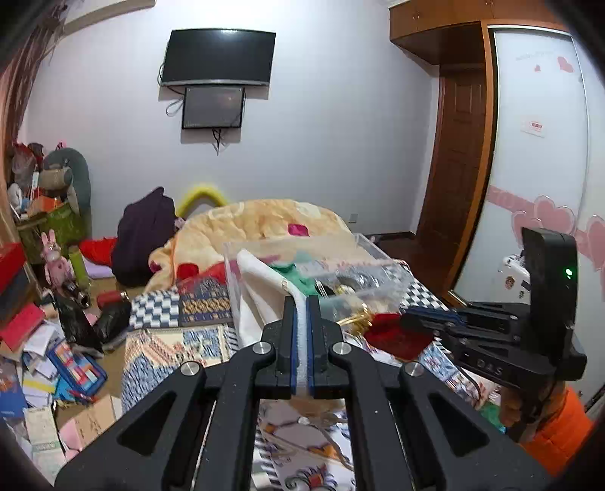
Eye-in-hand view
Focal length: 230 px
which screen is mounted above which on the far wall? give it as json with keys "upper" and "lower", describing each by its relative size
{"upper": "larger screen", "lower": "smaller screen"}
So how far is the point at (419, 125) from the spot at pixel (397, 335)? Measure in meters. Number only.
2.42
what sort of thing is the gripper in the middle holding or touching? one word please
cloth
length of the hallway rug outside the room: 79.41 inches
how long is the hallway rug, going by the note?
the hallway rug is 79.41 inches long.
So how far away from us is the point at (224, 132) in this picture? Measure in meters. Number only.
1.38
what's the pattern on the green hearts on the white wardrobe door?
the hearts are pink, not green
How far off is the spot at pixel (397, 335) from whoever took this picture? Measure in meters. Number only.
0.19
